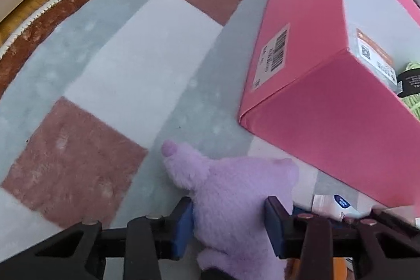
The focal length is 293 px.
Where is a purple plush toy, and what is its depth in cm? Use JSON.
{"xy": [239, 203], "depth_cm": 14.3}
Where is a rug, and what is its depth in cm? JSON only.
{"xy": [75, 98], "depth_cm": 16.1}
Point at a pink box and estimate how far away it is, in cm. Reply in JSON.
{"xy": [352, 113], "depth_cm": 16.8}
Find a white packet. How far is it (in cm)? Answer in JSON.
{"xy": [333, 204], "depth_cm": 21.7}
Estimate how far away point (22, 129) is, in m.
0.138
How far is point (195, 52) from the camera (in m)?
0.220
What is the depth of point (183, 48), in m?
0.216
